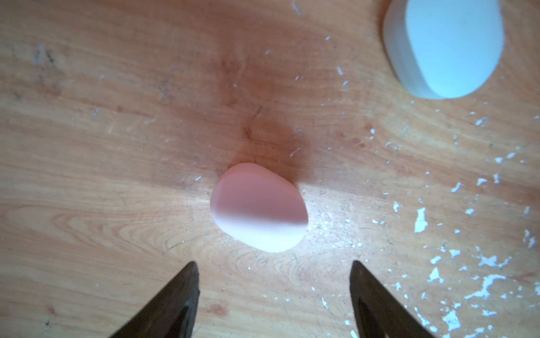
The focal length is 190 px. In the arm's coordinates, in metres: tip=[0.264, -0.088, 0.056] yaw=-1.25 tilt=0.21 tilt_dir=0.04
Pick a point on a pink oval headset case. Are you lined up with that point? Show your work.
Pink oval headset case: pixel (259, 207)
Where the gripper would land: (271, 246)
Gap right in the picture ≈ -0.007 m
Gap up in the picture ≈ 0.023 m
Picture right, in the arm's axes = (cos(yaw), sin(yaw)) = (cos(-1.25), sin(-1.25)) = (0.315, -0.949)
Picture up, in the arm's axes = (-sin(yaw), cos(yaw)) = (0.949, 0.315)
Move = gap right × picture right + gap up × picture up = -0.007 × (0.315, -0.949) + 0.023 × (0.949, 0.315) = (0.020, 0.014) m
Goal = tip + move = (0.264, -0.088) + (0.020, 0.014) = (0.284, -0.074) m
Length of the move = √(0.020² + 0.014²) = 0.024 m
Lined up (within 0.02 m)? 0.024 ≥ 0.02, so no
